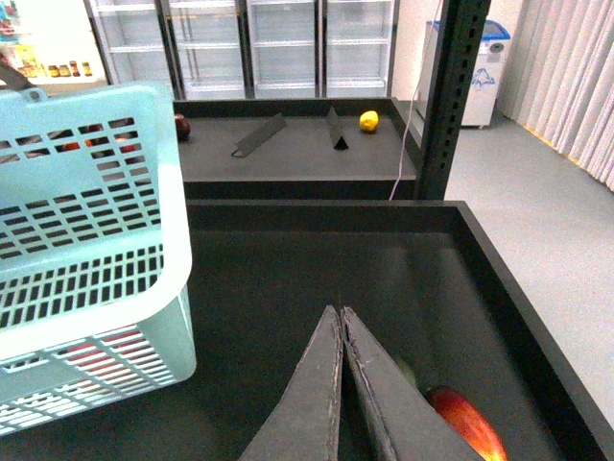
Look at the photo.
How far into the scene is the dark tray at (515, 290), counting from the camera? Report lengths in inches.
I'd estimate 23.8 inches.
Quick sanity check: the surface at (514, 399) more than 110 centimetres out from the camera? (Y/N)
N.
